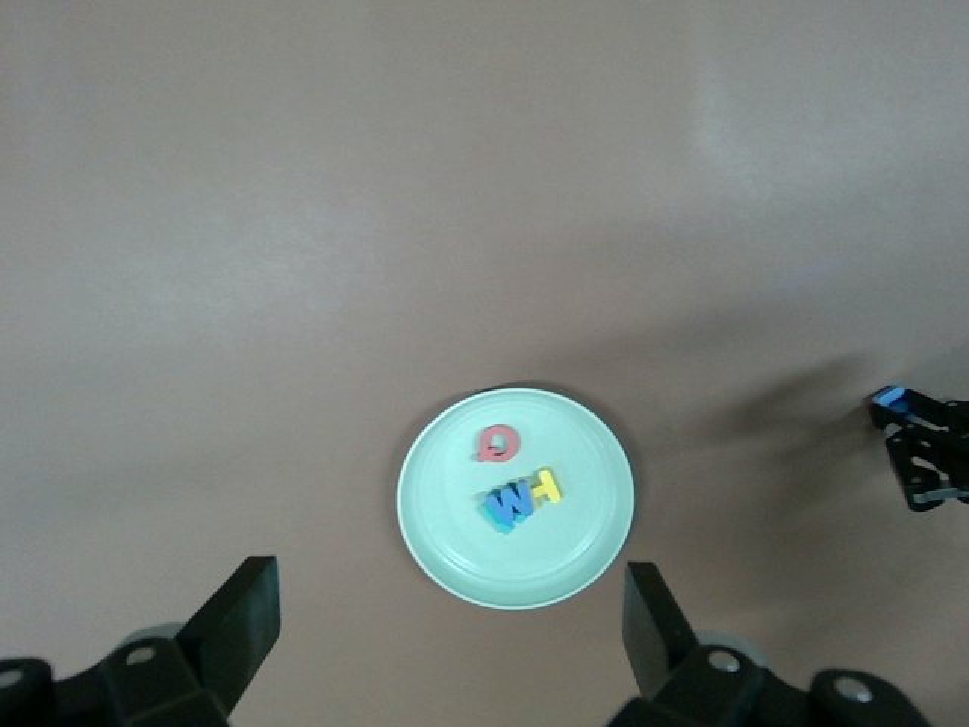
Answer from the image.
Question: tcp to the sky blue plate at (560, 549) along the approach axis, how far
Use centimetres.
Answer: 35.1 centimeters from the fingertips.

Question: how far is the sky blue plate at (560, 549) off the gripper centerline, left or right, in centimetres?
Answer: About 7.4 centimeters right.

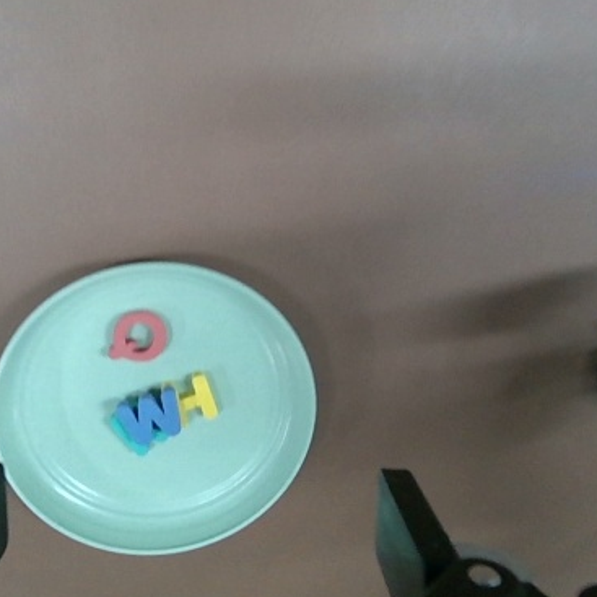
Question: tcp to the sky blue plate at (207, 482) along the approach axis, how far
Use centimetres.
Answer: 25.5 centimeters from the fingertips.

